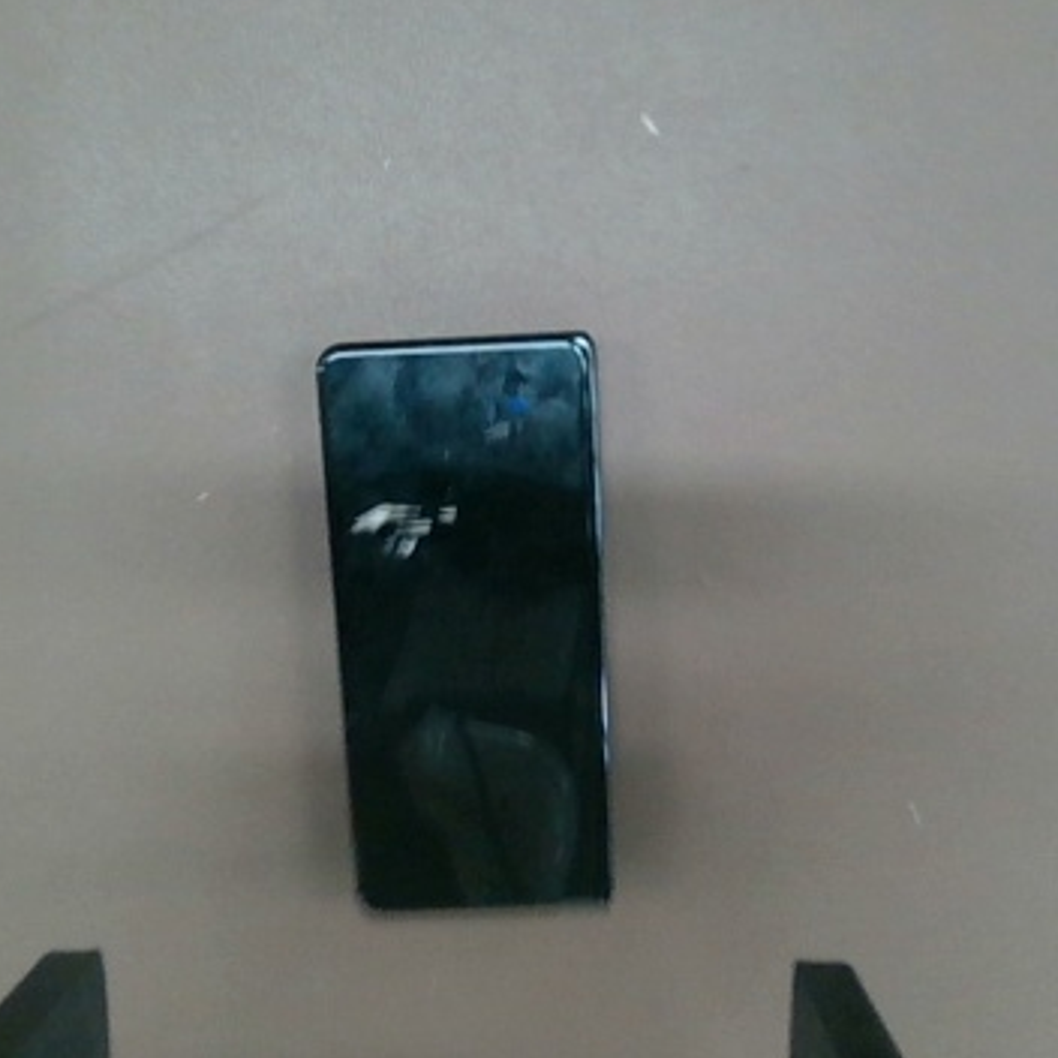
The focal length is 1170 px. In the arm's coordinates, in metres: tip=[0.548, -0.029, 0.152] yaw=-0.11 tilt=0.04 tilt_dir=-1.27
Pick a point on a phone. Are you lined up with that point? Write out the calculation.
Phone: at (464, 623)
Spot straight below the gripper: (480, 701)
Error right in the image ≈ -0.003 m
Error up in the image ≈ 0.022 m
Image right, in the arm's axes = (cos(yaw), sin(yaw)) = (cos(-0.11), sin(-0.11)) = (0.994, -0.110)
Image up, in the arm's axes = (-sin(yaw), cos(yaw)) = (0.110, 0.994)
Move = error right × image right + error up × image up = -0.003 × (0.994, -0.110) + 0.022 × (0.110, 0.994) = (-0.001, 0.022) m
Goal = tip + move = (0.548, -0.029) + (-0.001, 0.022) = (0.547, -0.007) m
Length of the move = √((-0.001)² + 0.022²) = 0.022 m
Lined up (within 0.02 m)? 0.022 ≥ 0.02, so no
